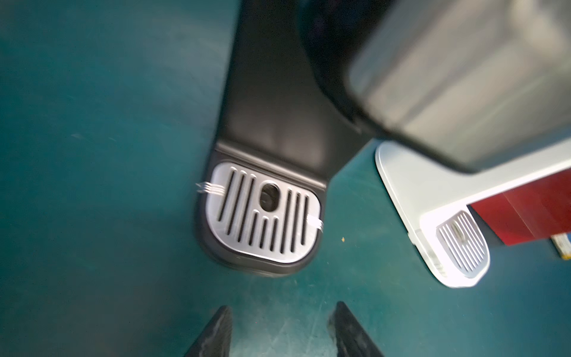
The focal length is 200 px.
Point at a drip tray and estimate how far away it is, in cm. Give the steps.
Location: (262, 213)
Endpoints: (207, 197), (317, 237)
Size in pixels = sqrt((317 - 207)**2 + (237 - 197)**2) = 117 px
Actual size ~ 10.0 cm
Depth = focal length * actual size / size in pixels = 200 * 10.0 / 117 = 17.1 cm
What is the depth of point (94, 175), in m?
0.148
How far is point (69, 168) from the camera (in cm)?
14.3
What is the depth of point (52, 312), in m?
0.116
